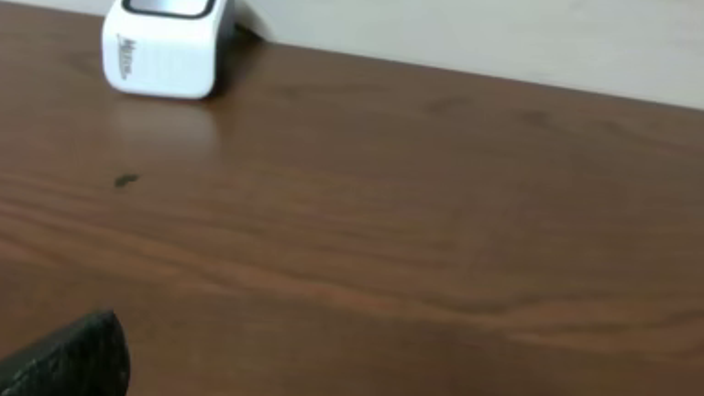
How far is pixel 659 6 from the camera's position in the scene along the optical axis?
1.675 ft

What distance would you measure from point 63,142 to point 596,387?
0.380 meters

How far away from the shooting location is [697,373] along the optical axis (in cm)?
30.2

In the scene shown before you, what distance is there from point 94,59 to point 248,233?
283 millimetres

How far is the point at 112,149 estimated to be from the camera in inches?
17.13

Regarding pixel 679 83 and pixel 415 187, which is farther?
pixel 679 83

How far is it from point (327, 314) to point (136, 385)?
9.4 cm

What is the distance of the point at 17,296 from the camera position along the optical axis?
12.73 inches

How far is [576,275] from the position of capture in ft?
1.175

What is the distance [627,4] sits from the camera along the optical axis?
51.6 centimetres

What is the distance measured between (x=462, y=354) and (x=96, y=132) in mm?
309

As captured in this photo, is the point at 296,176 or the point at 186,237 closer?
the point at 186,237

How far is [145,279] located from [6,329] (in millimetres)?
64

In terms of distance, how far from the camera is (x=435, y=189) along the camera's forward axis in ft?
1.381

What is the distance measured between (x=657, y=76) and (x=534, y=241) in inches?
11.28

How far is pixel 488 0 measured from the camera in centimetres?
54.1

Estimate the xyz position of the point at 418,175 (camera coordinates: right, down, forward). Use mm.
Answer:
(50, -17, 435)

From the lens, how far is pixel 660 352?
312 mm

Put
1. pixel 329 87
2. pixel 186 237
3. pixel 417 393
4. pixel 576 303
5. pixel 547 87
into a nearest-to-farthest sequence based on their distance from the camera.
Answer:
1. pixel 417 393
2. pixel 576 303
3. pixel 186 237
4. pixel 329 87
5. pixel 547 87

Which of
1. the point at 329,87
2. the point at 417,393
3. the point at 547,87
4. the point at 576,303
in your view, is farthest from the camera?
the point at 547,87

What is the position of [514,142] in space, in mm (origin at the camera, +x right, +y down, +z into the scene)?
(136, -47, 484)

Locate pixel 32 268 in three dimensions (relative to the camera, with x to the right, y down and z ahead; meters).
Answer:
(-0.168, 0.036, 0.339)
